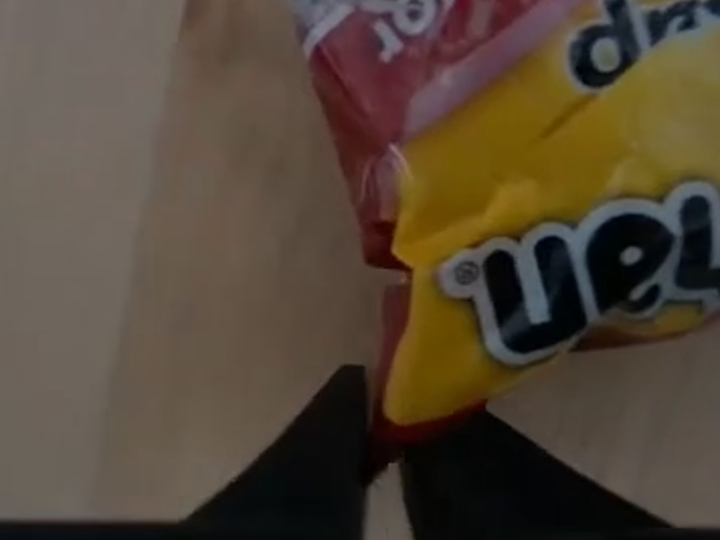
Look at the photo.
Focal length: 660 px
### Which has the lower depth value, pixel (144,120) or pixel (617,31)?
pixel (617,31)

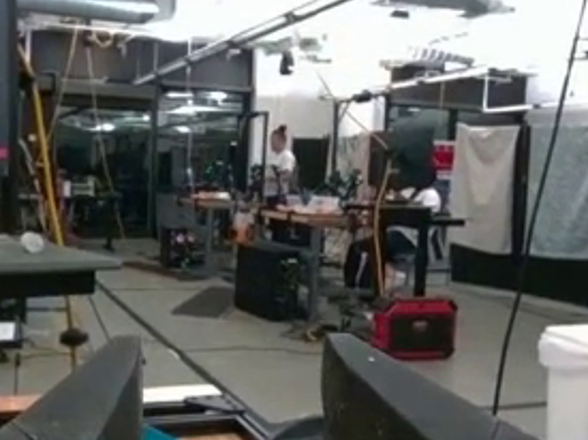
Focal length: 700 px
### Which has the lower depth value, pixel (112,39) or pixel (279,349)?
pixel (279,349)

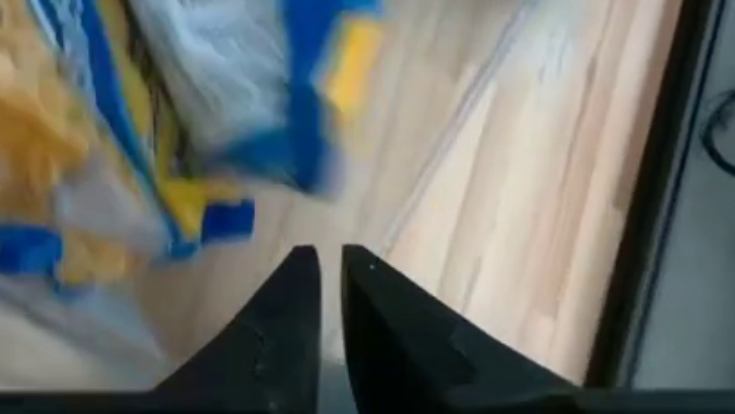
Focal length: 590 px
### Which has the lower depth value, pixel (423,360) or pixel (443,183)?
pixel (423,360)

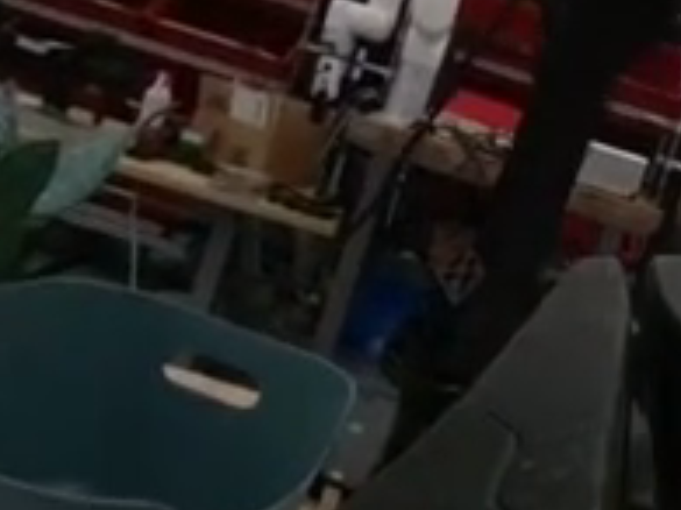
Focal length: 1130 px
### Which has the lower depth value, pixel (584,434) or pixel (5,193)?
pixel (584,434)

